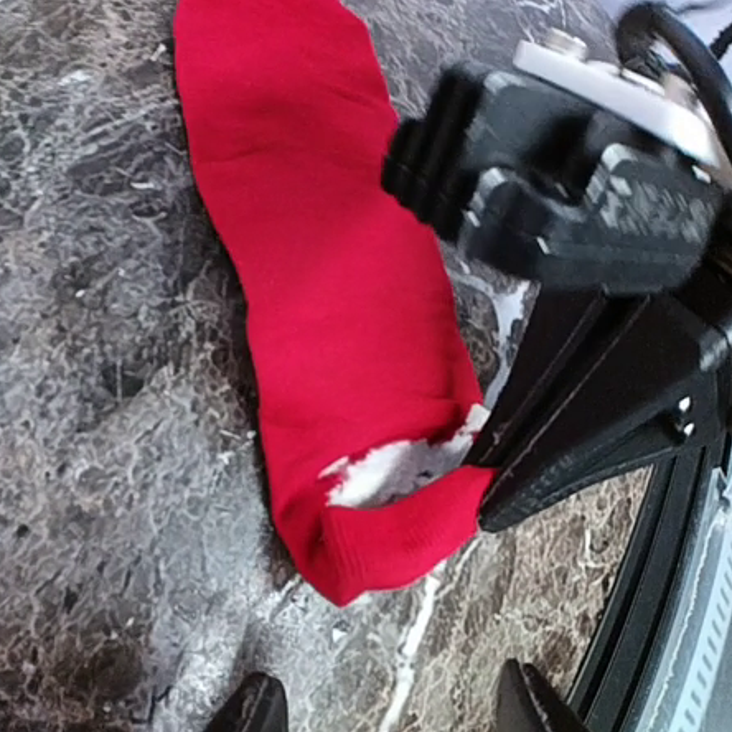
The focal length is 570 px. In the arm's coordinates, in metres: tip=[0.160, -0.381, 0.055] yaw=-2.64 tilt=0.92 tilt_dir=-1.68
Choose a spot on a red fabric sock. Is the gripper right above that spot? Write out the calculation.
Red fabric sock: at (363, 363)
Going straight down, the gripper lands at: (278, 655)
Offset right in the picture ≈ 0.020 m
Offset up in the picture ≈ 0.076 m
Picture right, in the arm's axes = (cos(yaw), sin(yaw)) = (cos(-2.64), sin(-2.64)) = (-0.877, -0.481)
Picture up, in the arm's axes = (-sin(yaw), cos(yaw)) = (0.481, -0.877)
Move = offset right · picture right + offset up · picture up = 0.020 · (-0.877, -0.481) + 0.076 · (0.481, -0.877) = (0.019, -0.076) m
Target = tip + move = (0.160, -0.381) + (0.019, -0.076) = (0.179, -0.457) m
Distance to move = √(0.019² + (-0.076)²) = 0.078 m
Lined up (within 0.02 m)? 0.078 ≥ 0.02, so no
